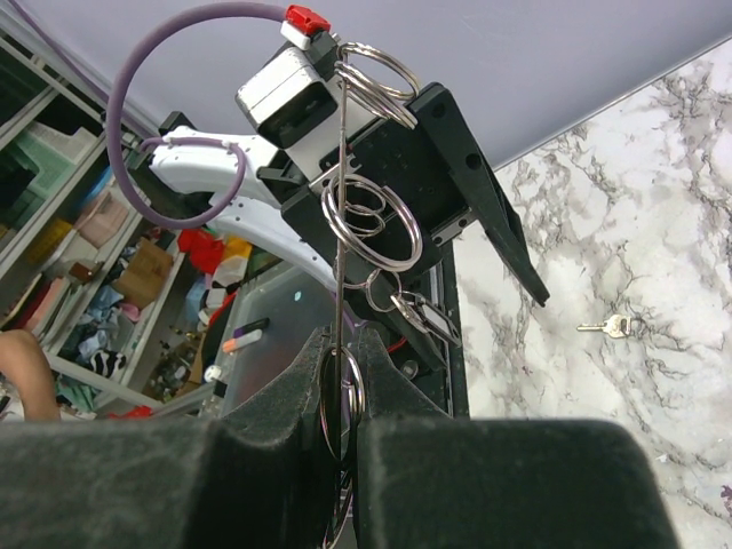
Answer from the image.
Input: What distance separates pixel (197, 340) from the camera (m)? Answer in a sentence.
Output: The depth of pixel (197, 340) is 2.46 m.
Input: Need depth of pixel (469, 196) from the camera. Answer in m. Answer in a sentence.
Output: Looking through the camera, pixel (469, 196) is about 0.24 m away.
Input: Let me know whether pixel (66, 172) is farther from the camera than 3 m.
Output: Nope
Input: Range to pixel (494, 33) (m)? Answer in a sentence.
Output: Along the camera's viewing axis, pixel (494, 33) is 0.64 m out.
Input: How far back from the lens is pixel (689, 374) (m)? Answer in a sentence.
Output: In camera coordinates, pixel (689, 374) has a depth of 0.39 m.
